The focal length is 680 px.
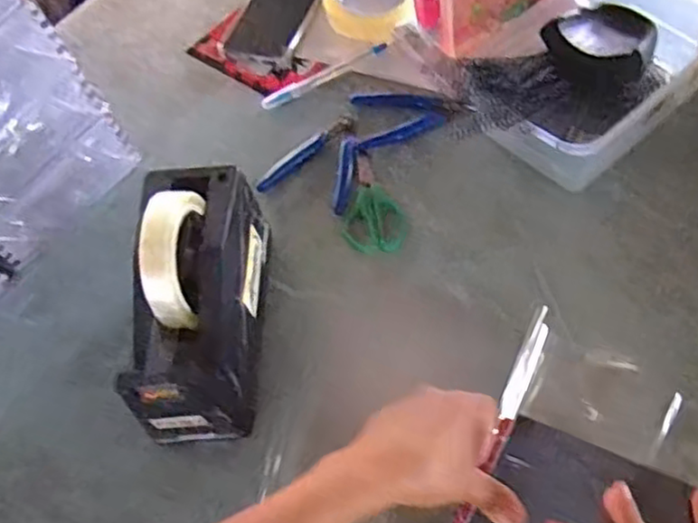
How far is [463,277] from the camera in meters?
0.58

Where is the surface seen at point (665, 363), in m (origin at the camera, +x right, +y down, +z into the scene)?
(0.254, 0.081, 0.501)

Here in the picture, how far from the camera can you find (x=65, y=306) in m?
0.63

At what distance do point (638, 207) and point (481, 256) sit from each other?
151 millimetres

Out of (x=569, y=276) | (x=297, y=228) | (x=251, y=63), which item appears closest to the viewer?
(x=569, y=276)

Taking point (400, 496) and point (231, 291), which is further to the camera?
point (231, 291)

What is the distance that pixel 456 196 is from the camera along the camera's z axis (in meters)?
0.64

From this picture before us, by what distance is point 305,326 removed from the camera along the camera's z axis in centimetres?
57.5

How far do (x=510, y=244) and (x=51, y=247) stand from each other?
431 millimetres

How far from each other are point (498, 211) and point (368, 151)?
5.88 inches

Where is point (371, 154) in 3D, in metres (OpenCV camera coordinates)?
(0.028, -0.102, 0.689)

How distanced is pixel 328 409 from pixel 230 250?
14.4cm

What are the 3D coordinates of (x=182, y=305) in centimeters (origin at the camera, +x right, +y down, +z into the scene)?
(-11.4, 3.5, 51.7)

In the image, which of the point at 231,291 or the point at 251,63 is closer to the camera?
the point at 231,291

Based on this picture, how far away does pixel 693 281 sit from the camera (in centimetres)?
53.7

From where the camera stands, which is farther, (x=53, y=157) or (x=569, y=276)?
(x=53, y=157)

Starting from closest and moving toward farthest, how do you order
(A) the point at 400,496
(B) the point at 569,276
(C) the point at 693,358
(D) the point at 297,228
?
1. (A) the point at 400,496
2. (C) the point at 693,358
3. (B) the point at 569,276
4. (D) the point at 297,228

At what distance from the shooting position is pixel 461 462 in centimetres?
39.6

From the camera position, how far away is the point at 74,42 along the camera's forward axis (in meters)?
0.87

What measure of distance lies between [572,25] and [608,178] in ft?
0.49

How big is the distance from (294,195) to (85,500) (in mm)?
317

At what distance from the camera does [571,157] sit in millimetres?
572

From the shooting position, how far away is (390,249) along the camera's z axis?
2.013 ft
